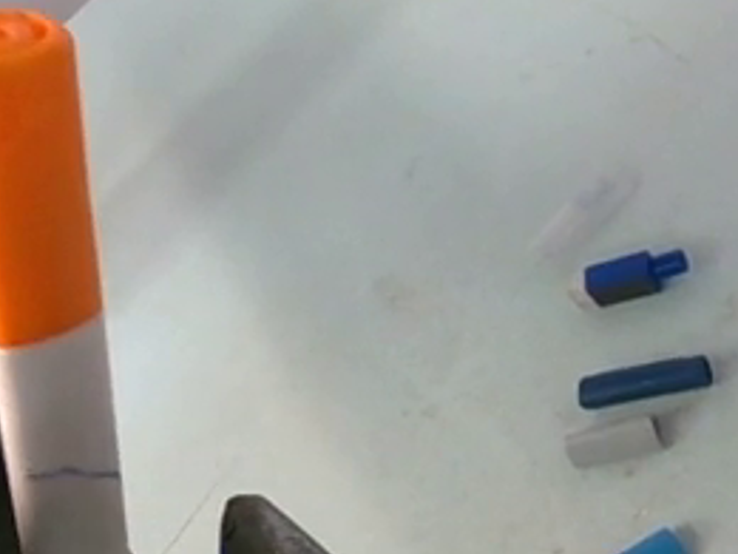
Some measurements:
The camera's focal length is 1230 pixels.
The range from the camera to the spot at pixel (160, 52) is 73.7 cm.
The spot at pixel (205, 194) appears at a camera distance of 64.1 cm.
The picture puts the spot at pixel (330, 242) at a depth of 57.3 cm.
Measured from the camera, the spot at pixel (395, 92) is 60.6 cm away.
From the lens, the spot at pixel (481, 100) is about 57.5 cm away.
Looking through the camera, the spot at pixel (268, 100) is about 65.7 cm away.
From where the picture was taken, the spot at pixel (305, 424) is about 51.9 cm away.
